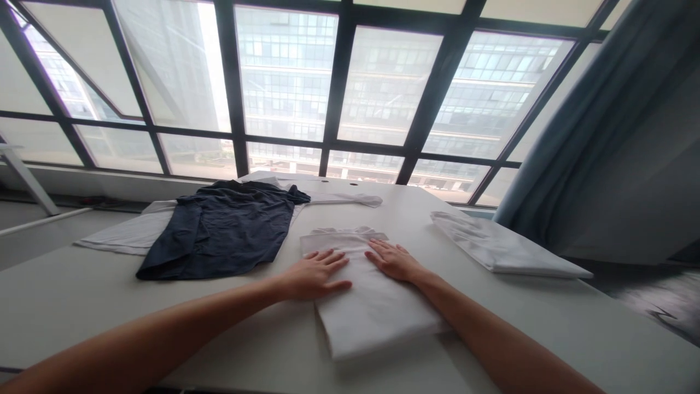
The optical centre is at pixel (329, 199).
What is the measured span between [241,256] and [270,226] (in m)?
0.160

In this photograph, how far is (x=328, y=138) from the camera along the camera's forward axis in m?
1.580

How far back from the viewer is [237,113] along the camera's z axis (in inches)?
58.86

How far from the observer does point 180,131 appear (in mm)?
1613

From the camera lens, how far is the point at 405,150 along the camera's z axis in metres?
1.620

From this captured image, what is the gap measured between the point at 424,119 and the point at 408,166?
1.713ft

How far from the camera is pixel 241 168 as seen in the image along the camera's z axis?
1791 millimetres

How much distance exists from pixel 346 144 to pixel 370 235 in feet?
4.505

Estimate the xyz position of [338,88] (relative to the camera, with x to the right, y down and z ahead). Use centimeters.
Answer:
(7.4, -117.5, 139.9)

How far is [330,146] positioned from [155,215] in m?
1.379

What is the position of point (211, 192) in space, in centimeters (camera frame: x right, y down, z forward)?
(-48.8, -3.4, 72.7)

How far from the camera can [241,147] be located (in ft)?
5.451

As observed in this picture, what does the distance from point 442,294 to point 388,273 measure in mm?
99

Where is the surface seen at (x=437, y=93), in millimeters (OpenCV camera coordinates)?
(868, -1116, 1398)

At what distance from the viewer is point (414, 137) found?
1.570 meters

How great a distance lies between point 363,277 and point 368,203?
0.517 m

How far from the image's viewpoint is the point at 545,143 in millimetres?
1548

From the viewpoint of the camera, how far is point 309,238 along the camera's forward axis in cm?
46.7
